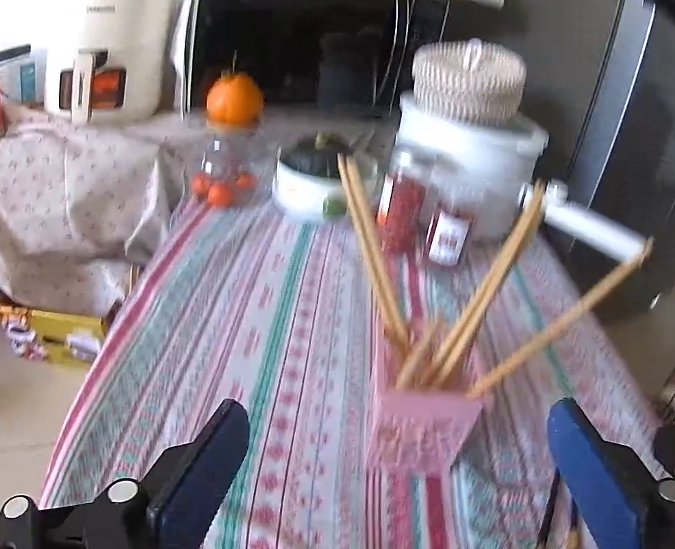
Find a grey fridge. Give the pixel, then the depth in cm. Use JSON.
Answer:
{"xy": [662, 51], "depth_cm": 48.5}

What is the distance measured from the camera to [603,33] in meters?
0.54

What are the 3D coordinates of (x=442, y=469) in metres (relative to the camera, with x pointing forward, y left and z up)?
(0.300, -0.079, -0.154)

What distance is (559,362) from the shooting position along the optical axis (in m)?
0.42

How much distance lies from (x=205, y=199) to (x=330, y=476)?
46.7 cm

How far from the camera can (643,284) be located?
966 millimetres

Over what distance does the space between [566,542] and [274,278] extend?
407 mm

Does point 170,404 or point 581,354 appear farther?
point 581,354

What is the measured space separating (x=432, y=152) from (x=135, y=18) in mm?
544

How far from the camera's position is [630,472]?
0.221 ft

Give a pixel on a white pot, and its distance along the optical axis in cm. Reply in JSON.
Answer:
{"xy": [469, 154], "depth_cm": 53.0}

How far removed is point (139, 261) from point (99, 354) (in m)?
0.42

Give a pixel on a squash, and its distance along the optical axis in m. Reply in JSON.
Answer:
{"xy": [312, 155], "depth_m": 0.582}

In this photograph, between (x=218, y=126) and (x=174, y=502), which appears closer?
(x=174, y=502)

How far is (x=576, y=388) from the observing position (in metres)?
0.39

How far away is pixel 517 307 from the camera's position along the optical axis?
0.51 meters

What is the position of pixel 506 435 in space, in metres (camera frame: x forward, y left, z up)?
(0.338, -0.149, -0.145)

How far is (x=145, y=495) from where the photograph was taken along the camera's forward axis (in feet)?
0.24

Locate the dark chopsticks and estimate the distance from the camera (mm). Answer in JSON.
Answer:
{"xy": [543, 536], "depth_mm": 249}

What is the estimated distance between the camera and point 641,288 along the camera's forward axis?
97.5cm

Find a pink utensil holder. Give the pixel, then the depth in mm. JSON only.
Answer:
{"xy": [425, 429], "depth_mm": 270}
